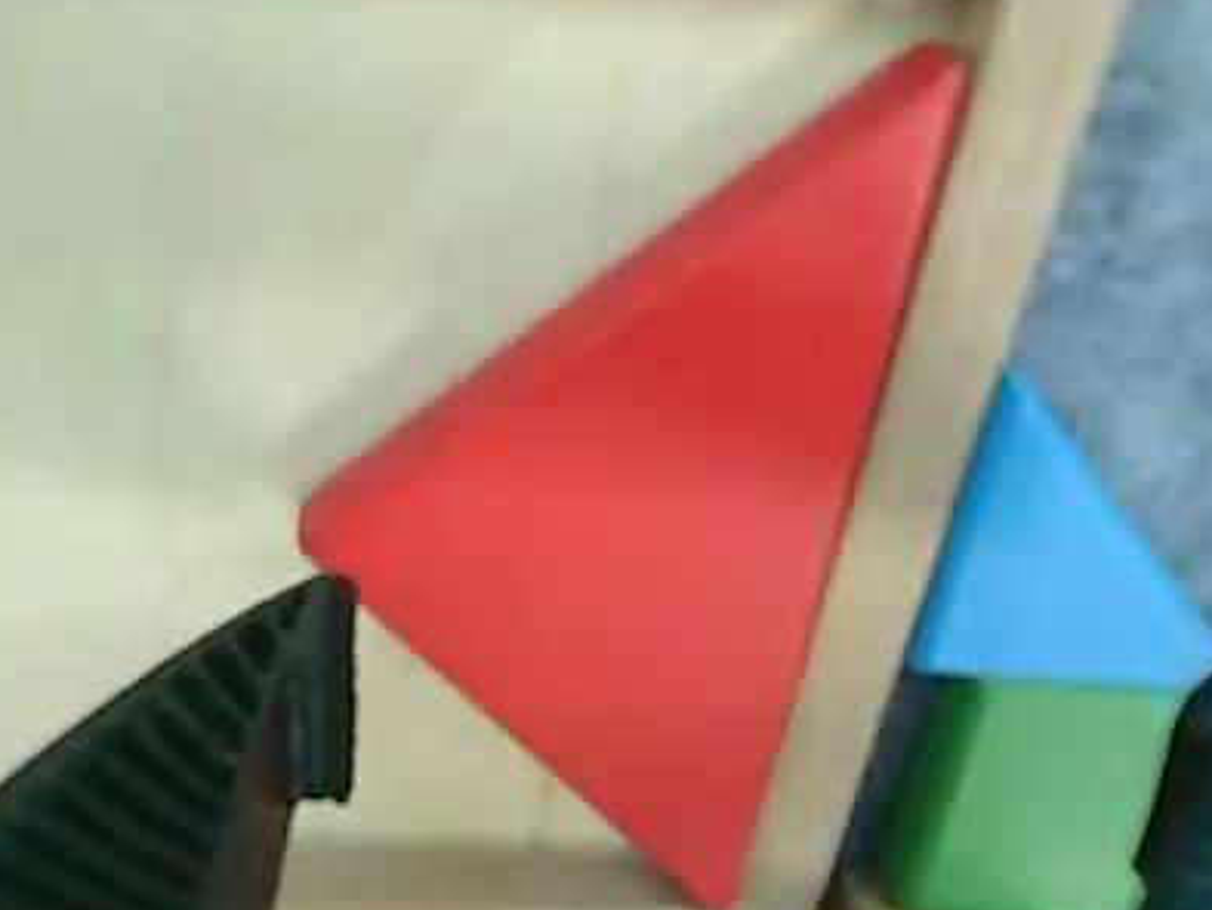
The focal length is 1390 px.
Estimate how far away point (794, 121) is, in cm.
11.3
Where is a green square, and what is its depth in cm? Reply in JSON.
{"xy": [1031, 791], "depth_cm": 14.4}
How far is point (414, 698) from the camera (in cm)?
14.4
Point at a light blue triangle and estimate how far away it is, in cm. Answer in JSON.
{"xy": [1050, 590], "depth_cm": 13.1}
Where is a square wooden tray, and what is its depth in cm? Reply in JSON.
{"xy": [23, 140], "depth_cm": 11.3}
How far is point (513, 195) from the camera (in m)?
0.12
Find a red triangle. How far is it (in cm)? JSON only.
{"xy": [599, 529], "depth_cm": 12.4}
